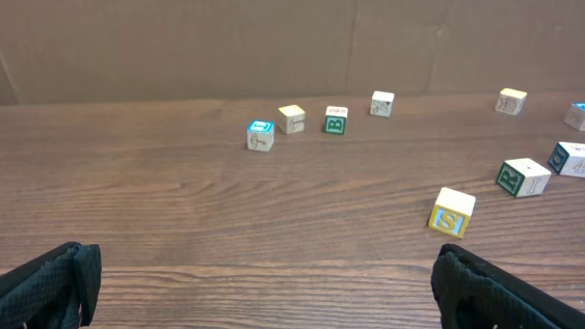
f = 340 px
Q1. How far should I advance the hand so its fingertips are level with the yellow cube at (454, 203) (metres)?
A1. Approx. 0.187 m.

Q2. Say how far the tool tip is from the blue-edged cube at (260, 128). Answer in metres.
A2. 0.362 m away.

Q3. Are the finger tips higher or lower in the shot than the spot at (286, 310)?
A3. In the shot, the finger tips appear higher than the spot at (286, 310).

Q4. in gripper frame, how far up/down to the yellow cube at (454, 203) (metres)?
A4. For the arm to point straight at the yellow cube at (454, 203), its up/down shift in the end effector's frame is 0.117 m down.

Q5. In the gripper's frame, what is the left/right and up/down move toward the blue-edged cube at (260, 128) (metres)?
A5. The gripper should go 0.008 m right and 0.109 m down.

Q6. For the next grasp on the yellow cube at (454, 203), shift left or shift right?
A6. Right, no doubt.

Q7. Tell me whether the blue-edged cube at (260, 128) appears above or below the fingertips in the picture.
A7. In the picture, the blue-edged cube at (260, 128) is above the fingertips.

